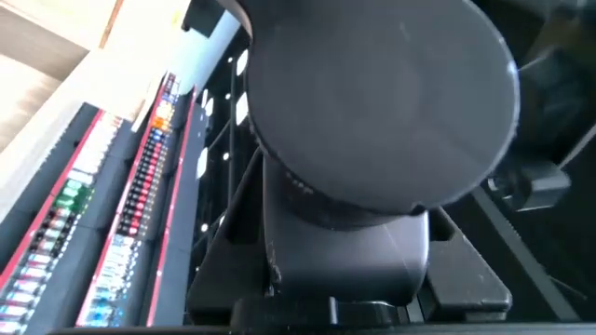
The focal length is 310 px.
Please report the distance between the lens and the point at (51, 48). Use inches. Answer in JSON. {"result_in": 32.6}
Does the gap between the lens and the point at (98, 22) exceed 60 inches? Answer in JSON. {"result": false}
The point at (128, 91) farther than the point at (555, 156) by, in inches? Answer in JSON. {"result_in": 31.4}
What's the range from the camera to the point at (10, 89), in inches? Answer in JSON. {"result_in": 29.8}
